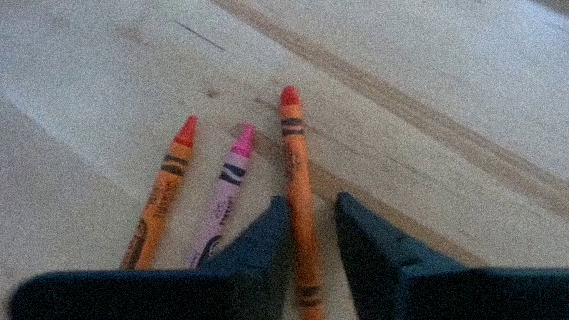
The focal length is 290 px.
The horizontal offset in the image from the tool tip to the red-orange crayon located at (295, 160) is 1 centimetre left.
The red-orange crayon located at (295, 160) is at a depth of 10 centimetres.
